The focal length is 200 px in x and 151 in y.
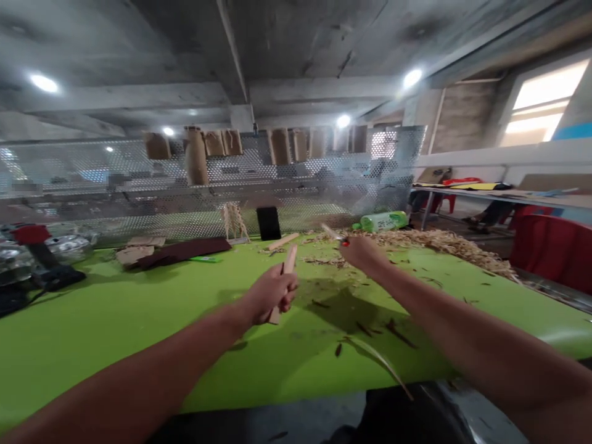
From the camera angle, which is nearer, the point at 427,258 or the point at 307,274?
the point at 307,274

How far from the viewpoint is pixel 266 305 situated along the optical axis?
29.8 cm

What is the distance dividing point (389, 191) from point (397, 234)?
0.246 meters

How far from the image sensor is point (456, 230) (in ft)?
10.893

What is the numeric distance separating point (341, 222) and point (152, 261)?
0.767 metres

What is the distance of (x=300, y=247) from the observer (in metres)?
0.684

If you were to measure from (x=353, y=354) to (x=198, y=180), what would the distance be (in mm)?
682

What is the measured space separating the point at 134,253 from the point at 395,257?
852mm

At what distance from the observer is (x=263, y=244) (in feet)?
2.360

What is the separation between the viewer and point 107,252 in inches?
28.06

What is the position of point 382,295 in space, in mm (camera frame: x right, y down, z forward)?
(178, 203, 419)

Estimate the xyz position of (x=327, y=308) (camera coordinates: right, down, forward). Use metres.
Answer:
(0.061, 0.223, 0.385)

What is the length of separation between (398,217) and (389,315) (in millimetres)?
565

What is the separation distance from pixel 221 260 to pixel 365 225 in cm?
59.3

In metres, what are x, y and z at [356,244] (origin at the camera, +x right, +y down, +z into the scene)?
(0.124, 0.063, 0.417)

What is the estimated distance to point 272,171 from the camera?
6795 mm

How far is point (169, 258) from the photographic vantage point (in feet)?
1.896

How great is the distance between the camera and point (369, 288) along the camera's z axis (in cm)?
44.6

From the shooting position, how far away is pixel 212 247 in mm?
687
